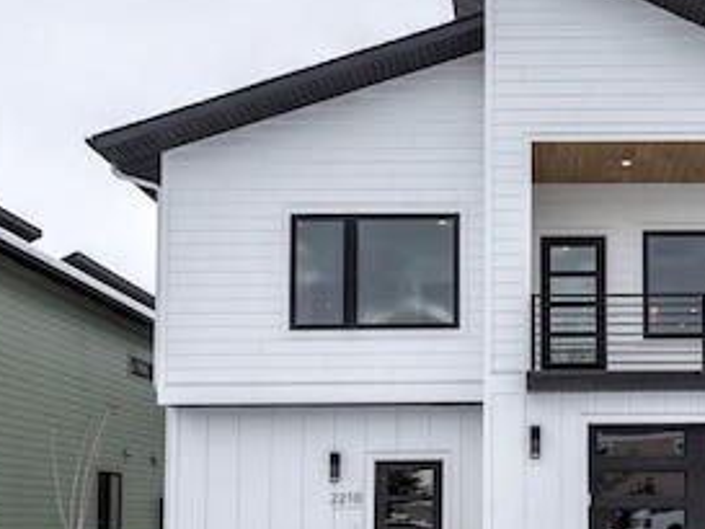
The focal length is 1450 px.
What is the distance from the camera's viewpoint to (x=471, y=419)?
15986mm

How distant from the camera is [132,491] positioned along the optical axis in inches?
979

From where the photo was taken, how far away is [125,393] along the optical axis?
25.5 m

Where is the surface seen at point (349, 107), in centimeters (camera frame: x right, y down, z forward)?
(-2, -174, 1611)

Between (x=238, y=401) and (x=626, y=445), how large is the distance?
13.7ft

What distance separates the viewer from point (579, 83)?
1520cm

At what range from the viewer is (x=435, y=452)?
1601 cm

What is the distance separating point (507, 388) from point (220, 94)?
4373mm

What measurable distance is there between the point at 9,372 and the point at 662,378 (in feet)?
32.5

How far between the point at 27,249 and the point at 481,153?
287 inches

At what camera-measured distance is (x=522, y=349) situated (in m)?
15.0

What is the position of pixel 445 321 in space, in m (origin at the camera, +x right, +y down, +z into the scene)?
(1.02, 0.62, 15.93)

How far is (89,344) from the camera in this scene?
2399 cm

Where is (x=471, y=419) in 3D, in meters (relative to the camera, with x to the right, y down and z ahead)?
(1.31, 1.71, 15.99)

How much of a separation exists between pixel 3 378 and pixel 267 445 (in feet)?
19.3

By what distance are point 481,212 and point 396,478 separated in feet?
10.1

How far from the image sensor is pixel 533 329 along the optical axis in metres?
15.4

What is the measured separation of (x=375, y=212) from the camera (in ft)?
52.6
